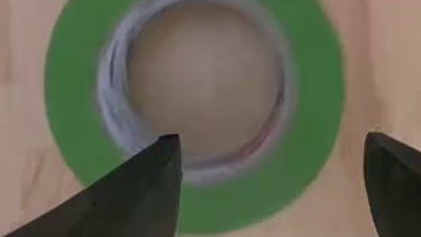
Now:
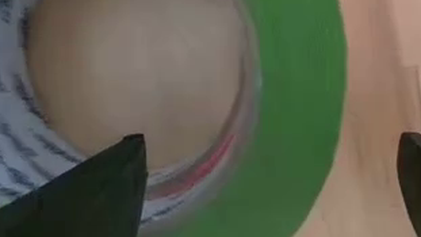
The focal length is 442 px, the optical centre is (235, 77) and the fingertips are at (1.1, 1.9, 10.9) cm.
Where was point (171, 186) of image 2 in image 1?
[228, 158]
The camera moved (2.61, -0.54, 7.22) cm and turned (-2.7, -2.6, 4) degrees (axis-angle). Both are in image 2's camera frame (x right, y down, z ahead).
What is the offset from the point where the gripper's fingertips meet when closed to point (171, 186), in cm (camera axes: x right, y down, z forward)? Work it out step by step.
In image 1: (228, 158)
Lens distortion: small
Corrected for the turn = (228, 158) rotated by (2.7, 2.6, -4) degrees = (253, 136)
Disparity in x = 253 − 171 = 82 px
Pixels from centre = 253 − 235 = 18 px
Depth = (focal length × move right − pixels from centre × move ahead) / disparity = (442 × 2.61 − 18 × 7.22) / 82 = (1153.62 − 129.96) / 82 = 1023.66 / 82 = 12.5 cm
Right of the camera = (x − centre x) × depth / focal length = (171 − 235) × 12.5 / 442 = -1.8 cm
Down from the camera = (y − centre y) × depth / focal length = (186 − 77) × 12.5 / 442 = 3.1 cm
Offset = (right, down, depth) − fingertips = (-1.8, 3.1, 12.5) − (1.1, 1.9, 10.9) = (-2.9, 1.2, 1.6) cm
Between the fingers? maybe
